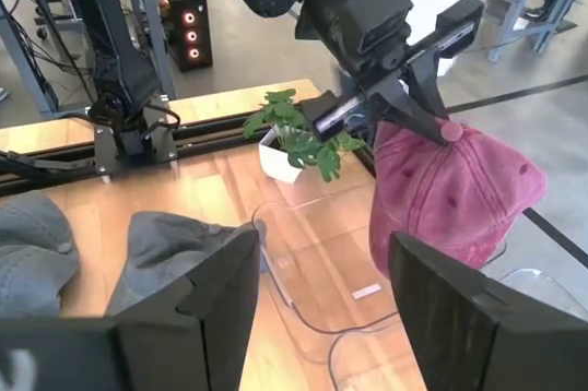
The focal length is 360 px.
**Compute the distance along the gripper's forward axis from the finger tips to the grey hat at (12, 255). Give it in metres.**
0.250 metres.

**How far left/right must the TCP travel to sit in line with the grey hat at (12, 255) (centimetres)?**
Left by 33.0 centimetres.

